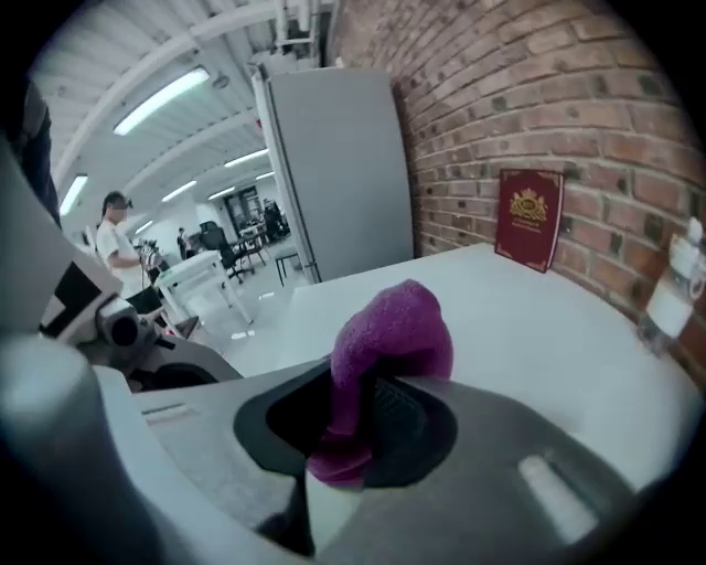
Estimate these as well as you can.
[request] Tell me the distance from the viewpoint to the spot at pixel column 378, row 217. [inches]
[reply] Approx. 27.9 inches.
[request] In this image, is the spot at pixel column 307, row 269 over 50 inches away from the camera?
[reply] No.
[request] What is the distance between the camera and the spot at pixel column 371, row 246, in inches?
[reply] Approx. 29.8 inches.
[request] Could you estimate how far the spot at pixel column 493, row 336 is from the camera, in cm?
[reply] Approx. 18.0 centimetres.
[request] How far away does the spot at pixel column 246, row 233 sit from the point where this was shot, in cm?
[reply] Approx. 369.6 centimetres.
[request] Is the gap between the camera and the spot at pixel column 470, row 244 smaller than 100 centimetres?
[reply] Yes.
